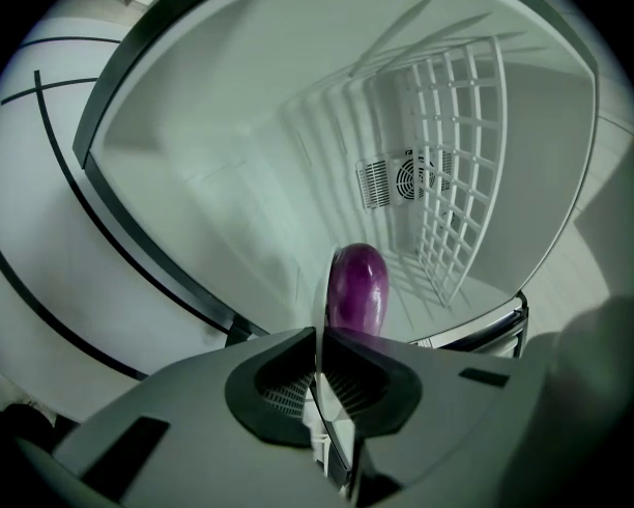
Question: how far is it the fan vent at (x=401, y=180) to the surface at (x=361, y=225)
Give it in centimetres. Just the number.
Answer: 12.0

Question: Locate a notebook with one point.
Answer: Can't see any notebook

